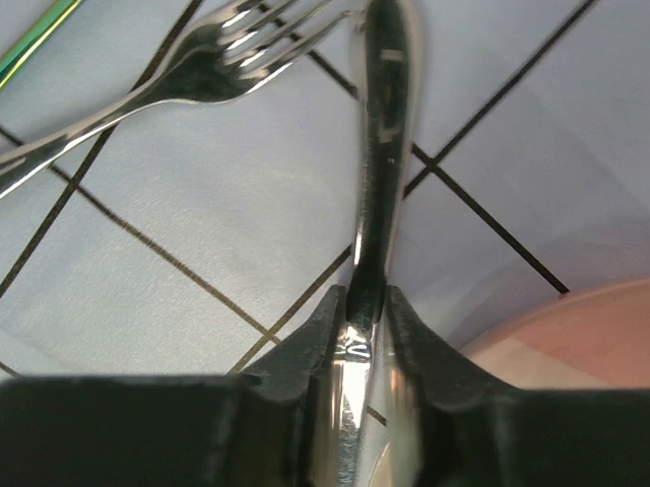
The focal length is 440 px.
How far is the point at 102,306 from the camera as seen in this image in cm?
16.6

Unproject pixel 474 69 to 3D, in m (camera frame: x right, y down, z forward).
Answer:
(0.043, -0.050, 0.123)

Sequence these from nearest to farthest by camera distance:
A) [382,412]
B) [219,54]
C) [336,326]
[336,326] < [219,54] < [382,412]

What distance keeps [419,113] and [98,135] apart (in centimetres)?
10.1

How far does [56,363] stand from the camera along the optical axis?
0.580 feet

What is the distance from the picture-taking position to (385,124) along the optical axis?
0.425ft

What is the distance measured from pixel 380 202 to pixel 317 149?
2.5cm

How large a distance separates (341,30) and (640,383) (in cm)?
15.1

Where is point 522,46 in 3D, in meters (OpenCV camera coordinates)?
(0.056, -0.056, 0.119)

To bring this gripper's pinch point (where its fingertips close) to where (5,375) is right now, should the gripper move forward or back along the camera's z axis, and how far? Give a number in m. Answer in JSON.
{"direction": "forward", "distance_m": 0.033}

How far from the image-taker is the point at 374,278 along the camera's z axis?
5.62 inches

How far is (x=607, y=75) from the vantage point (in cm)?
11.8

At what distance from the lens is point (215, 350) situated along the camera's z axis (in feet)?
0.544

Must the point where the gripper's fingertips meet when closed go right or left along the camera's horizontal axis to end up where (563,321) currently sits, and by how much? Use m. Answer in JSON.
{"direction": "right", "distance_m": 0.063}

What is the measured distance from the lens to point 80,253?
0.523ft

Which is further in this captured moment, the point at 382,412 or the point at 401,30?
the point at 382,412

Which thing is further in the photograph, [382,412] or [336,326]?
[382,412]

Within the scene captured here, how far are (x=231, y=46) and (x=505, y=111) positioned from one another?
82 mm

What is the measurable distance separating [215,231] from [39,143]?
6.1cm

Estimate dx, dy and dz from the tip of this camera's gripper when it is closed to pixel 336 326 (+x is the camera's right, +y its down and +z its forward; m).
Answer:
(-0.011, 0.003, -0.045)

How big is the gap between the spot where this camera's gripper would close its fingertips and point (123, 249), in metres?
0.084

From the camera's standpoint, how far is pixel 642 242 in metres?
0.131

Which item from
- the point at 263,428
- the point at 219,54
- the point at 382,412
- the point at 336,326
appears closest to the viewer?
the point at 263,428

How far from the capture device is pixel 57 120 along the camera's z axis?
0.474 feet

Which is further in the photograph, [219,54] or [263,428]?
[219,54]

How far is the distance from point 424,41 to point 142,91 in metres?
0.085

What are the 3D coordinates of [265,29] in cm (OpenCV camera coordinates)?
(-1.7, -6.1, 12.7)
